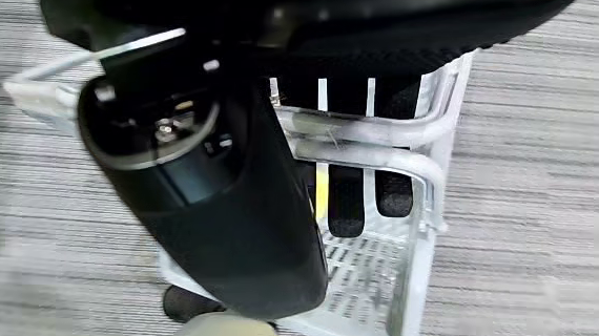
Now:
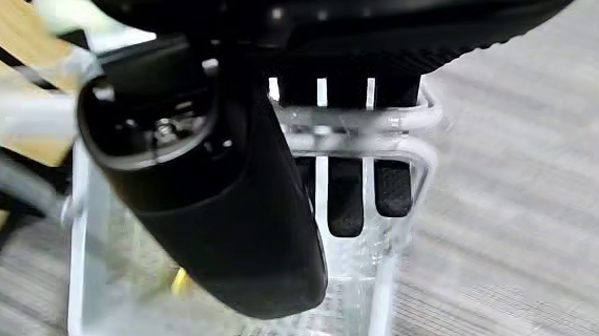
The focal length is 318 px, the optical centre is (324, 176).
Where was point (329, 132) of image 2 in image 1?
moved
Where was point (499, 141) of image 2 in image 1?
hidden
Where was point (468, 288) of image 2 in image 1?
hidden
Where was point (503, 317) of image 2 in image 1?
hidden
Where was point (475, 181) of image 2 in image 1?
hidden
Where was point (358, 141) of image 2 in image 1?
moved
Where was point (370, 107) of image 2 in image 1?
moved
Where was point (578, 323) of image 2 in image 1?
[465, 169]
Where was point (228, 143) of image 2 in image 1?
on the gripper
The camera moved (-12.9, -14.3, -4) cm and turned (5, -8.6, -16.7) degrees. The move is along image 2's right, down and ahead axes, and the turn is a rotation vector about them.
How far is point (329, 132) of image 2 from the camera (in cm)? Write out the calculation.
Same point in image 1: it moved, so can't triangulate
Depth by eye ≈ 11.2 cm
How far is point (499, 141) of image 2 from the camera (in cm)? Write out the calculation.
Same point in image 1: hidden, so can't triangulate
Depth by eye ≈ 67.2 cm
